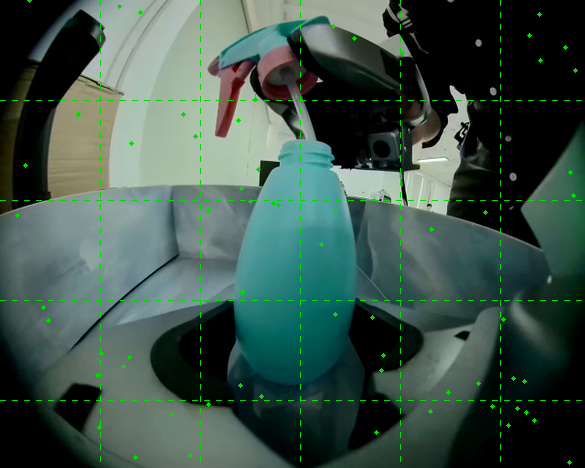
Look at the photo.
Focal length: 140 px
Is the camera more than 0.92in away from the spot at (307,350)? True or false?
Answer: true
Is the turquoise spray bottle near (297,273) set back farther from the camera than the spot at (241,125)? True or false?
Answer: false
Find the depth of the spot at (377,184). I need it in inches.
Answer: 133.6in.
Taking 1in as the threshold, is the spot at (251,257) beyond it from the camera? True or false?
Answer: true
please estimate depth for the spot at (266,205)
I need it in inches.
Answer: I'd estimate 2.5in.
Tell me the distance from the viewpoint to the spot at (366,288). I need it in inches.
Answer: I'd say 7.4in.
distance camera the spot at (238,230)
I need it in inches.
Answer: 8.9in from the camera.
